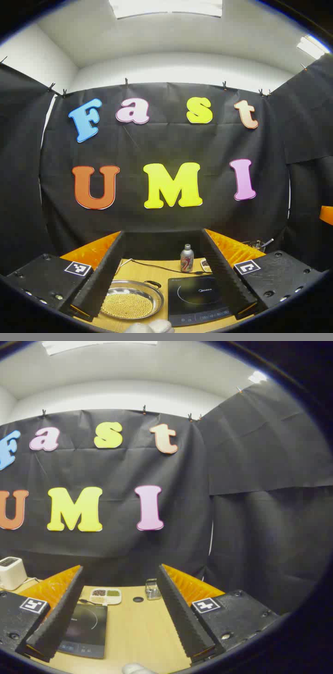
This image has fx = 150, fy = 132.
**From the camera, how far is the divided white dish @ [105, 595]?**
59.0 centimetres

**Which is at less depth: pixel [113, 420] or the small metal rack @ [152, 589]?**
The small metal rack @ [152, 589]

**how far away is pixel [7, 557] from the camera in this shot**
44.6 centimetres

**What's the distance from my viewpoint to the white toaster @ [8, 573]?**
34.3 centimetres

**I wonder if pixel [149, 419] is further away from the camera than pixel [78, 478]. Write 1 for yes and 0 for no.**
1

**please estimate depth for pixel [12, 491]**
59.1 centimetres

